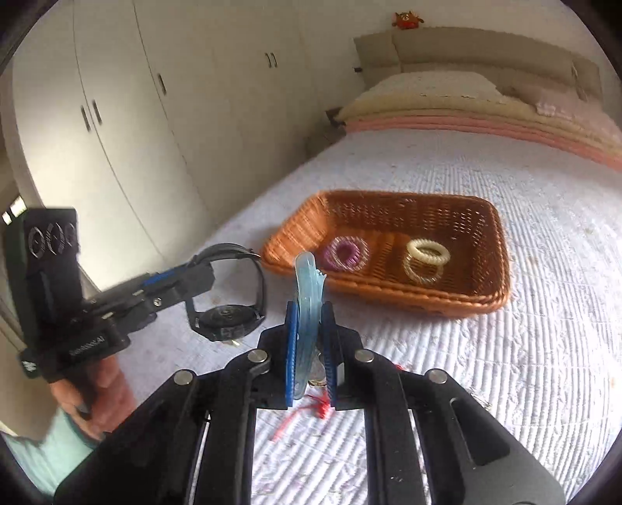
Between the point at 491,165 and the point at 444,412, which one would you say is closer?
the point at 444,412

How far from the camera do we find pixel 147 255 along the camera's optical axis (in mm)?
948

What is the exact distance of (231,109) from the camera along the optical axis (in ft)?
3.787

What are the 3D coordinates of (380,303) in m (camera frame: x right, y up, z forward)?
(0.082, -0.059, 0.269)

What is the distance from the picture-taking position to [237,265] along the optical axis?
0.407m

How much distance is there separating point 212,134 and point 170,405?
53.20 inches

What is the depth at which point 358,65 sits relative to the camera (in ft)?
4.533

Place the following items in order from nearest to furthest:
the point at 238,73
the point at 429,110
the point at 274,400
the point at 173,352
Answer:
the point at 274,400, the point at 173,352, the point at 429,110, the point at 238,73

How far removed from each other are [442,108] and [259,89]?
1119 millimetres

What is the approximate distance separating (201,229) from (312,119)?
4.151 ft

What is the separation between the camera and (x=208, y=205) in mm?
1194

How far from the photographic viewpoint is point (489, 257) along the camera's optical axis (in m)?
0.210

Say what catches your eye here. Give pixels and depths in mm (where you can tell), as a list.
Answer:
- wicker basket (502, 256): 186 mm
- bed (525, 350)
- pale blue translucent bangle (309, 311)
- red tasselled cord (323, 406)
- cream coil ring (428, 251)
- purple coil ring (346, 253)

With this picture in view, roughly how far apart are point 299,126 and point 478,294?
177.8 centimetres

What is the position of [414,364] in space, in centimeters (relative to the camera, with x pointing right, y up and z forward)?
(10.1, -10.9, 19.9)

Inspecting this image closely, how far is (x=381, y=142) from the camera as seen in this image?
2.615 ft

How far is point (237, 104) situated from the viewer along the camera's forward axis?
1.182m

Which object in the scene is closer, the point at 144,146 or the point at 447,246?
the point at 447,246
